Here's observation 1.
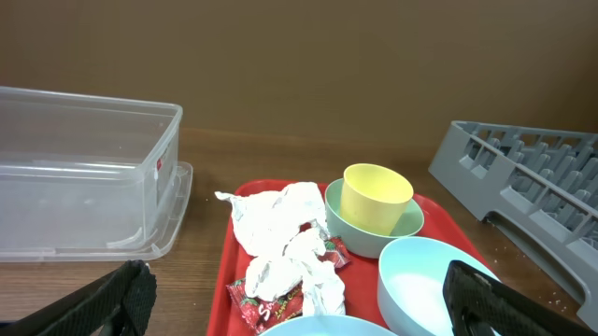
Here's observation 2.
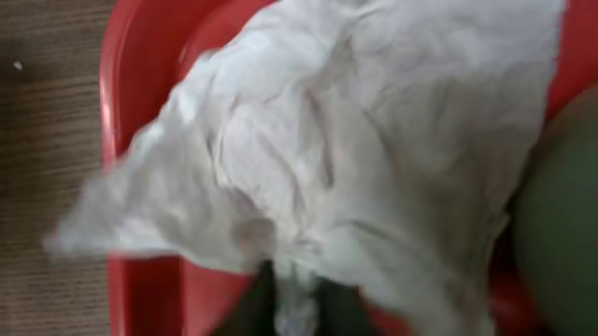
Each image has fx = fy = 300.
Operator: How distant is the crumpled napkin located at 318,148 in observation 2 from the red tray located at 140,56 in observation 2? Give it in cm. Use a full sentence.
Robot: Between the red tray located at 140,56 in observation 2 and the crumpled napkin located at 318,148 in observation 2, the distance is 5.7 centimeters.
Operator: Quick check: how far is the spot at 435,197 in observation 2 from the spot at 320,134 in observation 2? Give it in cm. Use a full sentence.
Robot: Measured point to point, the spot at 435,197 in observation 2 and the spot at 320,134 in observation 2 are 3.8 centimeters apart.
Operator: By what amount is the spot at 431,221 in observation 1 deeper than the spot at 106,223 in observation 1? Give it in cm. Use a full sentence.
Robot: Compared with the spot at 106,223 in observation 1, the spot at 431,221 in observation 1 is farther from the lens by 13.9 centimeters.
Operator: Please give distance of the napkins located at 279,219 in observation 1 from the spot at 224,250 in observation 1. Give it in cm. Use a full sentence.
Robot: The napkins located at 279,219 in observation 1 and the spot at 224,250 in observation 1 are 7.8 centimeters apart.
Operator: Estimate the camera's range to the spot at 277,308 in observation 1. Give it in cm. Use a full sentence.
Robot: The spot at 277,308 in observation 1 sits 26.7 centimeters from the camera.
